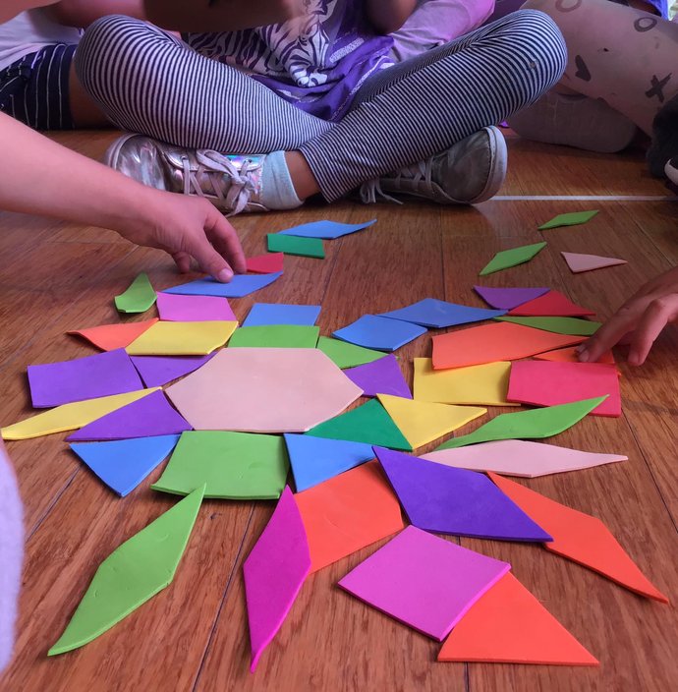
[request] camera to the foam shape near hand located at column 521, row 457 distance pls
Reply in plain English.
[reply] The depth is 644 mm.
[request] Which sits closer to the camera, the small purple shape located at column 274, row 573 or the blue triangle located at column 125, row 459, in this frame? Reply in plain English.
[reply] That's the small purple shape.
[request] Tell me how far into the scene the spot at column 9, row 134 sits, measured from the camera. Reply in plain English.
[reply] Roughly 722 mm.
[request] How far from the camera would you say the spot at column 3, row 563 is? Reply in plain English.
[reply] It's about 539 mm away.
[request] Depth reading at the spot at column 266, row 322? Reply in plain English.
[reply] Around 836 mm.
